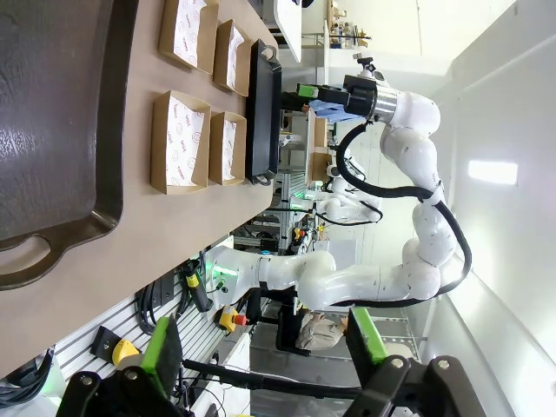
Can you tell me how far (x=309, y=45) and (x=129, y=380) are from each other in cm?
465.8

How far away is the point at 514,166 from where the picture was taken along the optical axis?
223.9 cm

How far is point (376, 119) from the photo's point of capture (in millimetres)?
665

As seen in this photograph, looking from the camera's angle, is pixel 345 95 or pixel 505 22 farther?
pixel 505 22

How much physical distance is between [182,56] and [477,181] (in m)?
3.641

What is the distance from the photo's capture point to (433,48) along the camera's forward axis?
156.52 inches

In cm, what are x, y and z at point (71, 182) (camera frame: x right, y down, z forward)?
(-20.3, -3.2, 27.3)

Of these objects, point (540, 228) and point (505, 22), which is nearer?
point (540, 228)

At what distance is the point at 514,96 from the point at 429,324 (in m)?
3.340

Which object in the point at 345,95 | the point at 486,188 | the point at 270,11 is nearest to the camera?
the point at 345,95

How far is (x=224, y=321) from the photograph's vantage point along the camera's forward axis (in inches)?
42.19

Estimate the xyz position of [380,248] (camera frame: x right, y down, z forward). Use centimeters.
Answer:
(159.6, 48.9, 443.8)

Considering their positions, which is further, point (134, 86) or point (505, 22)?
point (505, 22)

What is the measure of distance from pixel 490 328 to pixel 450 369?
3178 millimetres

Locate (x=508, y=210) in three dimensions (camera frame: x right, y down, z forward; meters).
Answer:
(2.174, -0.038, 2.331)

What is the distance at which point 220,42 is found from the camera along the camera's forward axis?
551 millimetres

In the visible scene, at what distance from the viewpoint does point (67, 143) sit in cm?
25.9

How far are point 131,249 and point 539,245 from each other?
8.606 ft

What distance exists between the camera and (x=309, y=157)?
2.565 metres

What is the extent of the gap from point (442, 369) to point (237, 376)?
66.6cm

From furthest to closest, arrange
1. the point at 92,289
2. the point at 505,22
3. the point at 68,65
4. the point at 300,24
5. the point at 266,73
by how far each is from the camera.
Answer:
the point at 505,22, the point at 300,24, the point at 266,73, the point at 92,289, the point at 68,65

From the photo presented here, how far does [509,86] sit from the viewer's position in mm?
2221

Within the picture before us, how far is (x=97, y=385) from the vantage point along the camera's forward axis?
79 millimetres
